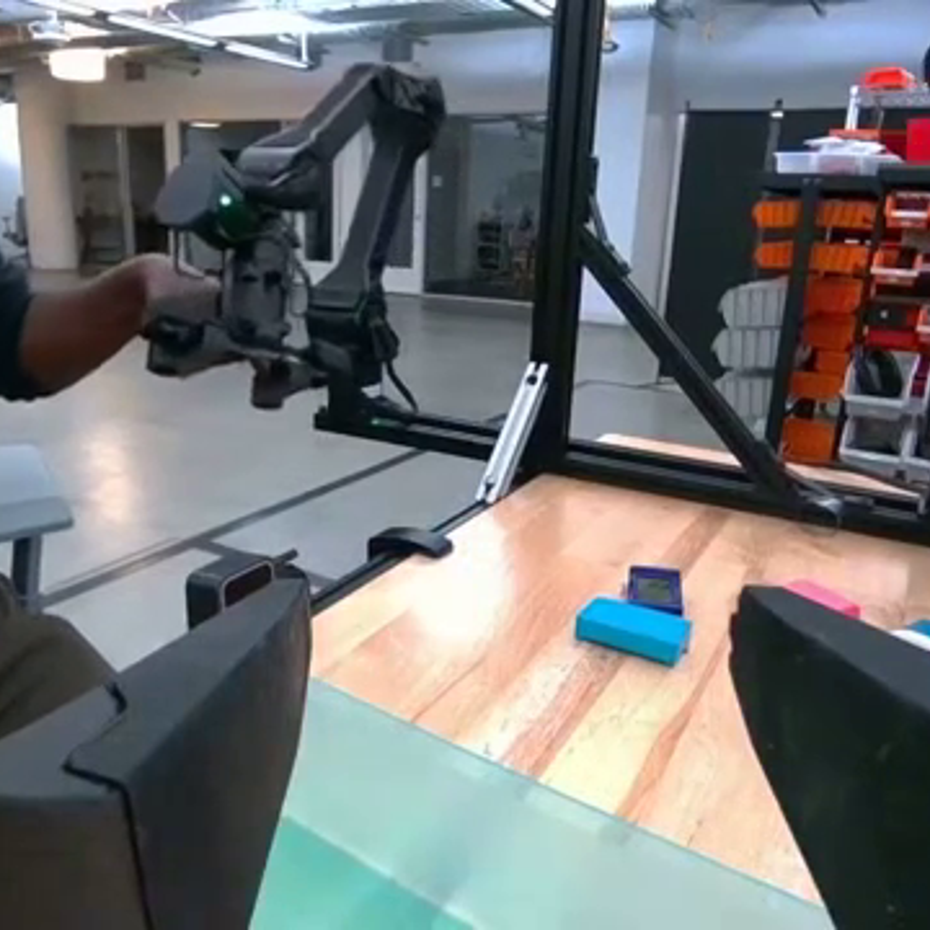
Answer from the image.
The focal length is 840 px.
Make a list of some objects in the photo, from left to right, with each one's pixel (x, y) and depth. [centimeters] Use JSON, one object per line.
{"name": "black plastic object", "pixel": [396, 541], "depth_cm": 63.1}
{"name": "blue box", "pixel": [616, 623], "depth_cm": 49.5}
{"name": "blue and white object", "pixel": [647, 585], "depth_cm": 54.8}
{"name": "orange storage bin", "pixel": [771, 213], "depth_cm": 252.5}
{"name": "orange storage bin", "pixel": [773, 257], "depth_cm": 255.5}
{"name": "orange storage bin", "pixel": [804, 440], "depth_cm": 257.8}
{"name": "orange storage bin", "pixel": [804, 386], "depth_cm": 256.2}
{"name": "orange storage bin", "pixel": [825, 295], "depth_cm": 247.3}
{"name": "orange storage bin", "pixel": [827, 259], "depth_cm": 243.2}
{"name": "orange storage bin", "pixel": [835, 331], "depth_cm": 246.9}
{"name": "orange storage bin", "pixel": [840, 215], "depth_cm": 236.3}

